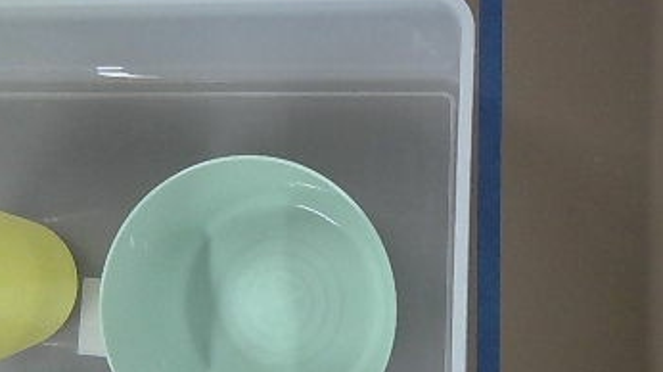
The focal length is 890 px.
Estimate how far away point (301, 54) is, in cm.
39.1
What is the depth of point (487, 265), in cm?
38.2
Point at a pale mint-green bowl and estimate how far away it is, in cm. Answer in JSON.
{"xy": [248, 284], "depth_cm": 38.6}
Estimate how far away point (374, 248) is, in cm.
38.1
